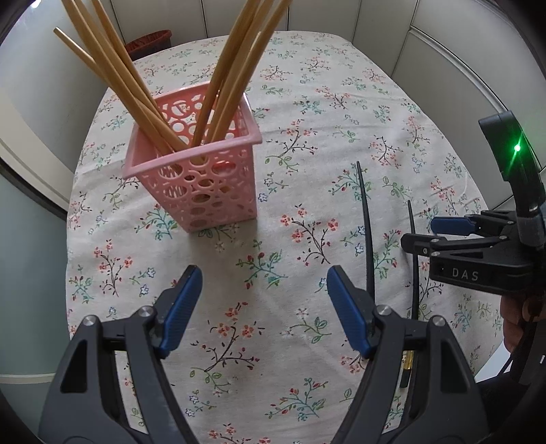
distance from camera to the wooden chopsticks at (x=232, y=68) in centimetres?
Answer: 10.9 cm
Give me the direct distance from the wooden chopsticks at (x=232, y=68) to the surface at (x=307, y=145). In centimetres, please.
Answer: 13.5 cm
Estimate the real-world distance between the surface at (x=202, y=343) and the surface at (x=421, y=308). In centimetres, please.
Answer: 20.4 cm
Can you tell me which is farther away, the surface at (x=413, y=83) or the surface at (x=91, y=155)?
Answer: the surface at (x=413, y=83)
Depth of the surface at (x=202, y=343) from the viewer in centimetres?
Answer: 14.3 cm
